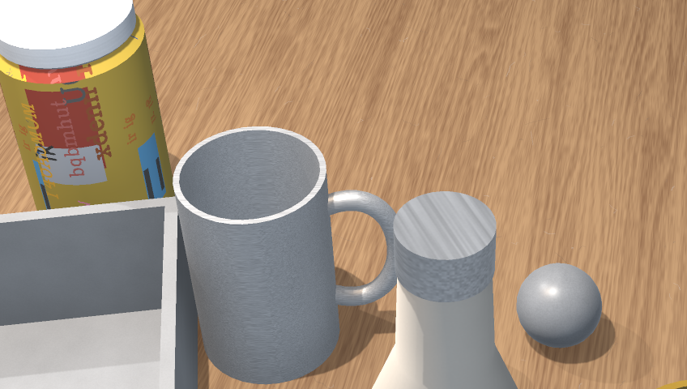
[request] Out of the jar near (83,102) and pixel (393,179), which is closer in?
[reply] The jar near (83,102).
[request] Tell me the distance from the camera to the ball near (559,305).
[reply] 59.2 centimetres.
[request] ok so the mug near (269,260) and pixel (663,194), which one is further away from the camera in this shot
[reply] Pixel (663,194).
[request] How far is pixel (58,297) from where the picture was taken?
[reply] 64.1 centimetres.
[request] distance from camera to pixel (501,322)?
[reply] 63.6 centimetres.
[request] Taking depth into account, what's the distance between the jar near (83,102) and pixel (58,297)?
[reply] 11.0 centimetres.
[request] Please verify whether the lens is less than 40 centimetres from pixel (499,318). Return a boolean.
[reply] False
